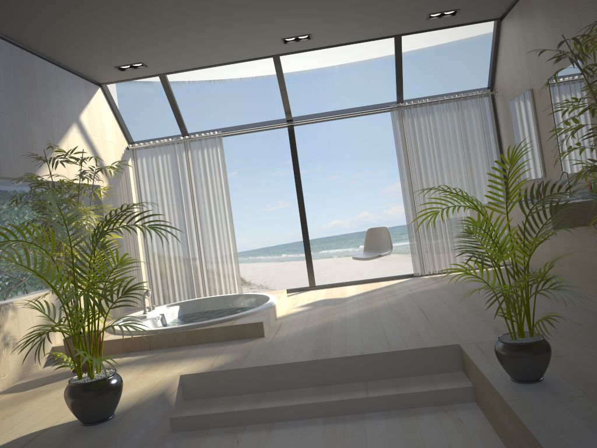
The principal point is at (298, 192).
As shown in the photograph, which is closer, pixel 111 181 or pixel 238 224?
pixel 111 181

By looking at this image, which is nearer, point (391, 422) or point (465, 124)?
point (391, 422)

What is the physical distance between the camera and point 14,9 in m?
3.86

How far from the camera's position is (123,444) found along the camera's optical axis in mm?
2545

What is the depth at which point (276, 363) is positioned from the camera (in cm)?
340

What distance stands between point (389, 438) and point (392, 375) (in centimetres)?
65

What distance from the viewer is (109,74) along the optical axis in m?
5.70

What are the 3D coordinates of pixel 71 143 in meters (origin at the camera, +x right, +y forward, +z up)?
(-2.27, 5.15, 0.49)

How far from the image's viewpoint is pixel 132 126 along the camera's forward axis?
1524 centimetres

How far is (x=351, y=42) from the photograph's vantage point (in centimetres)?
572

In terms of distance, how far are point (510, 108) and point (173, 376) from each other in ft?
14.4

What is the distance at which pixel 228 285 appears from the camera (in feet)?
20.9

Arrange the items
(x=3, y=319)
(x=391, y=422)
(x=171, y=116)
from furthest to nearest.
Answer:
(x=171, y=116), (x=3, y=319), (x=391, y=422)

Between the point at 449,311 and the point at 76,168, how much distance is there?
12.4ft

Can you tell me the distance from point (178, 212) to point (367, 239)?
235cm

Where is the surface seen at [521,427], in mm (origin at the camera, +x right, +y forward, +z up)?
(916, 2120, -962)

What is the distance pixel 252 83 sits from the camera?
54.9 ft

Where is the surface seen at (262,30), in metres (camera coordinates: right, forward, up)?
(-0.35, 4.99, 1.57)

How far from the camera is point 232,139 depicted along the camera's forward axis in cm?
1650

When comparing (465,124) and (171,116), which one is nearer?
(465,124)

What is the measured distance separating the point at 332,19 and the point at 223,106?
11.9 metres

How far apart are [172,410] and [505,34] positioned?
4.88 meters

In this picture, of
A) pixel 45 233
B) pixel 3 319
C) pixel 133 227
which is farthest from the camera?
pixel 133 227
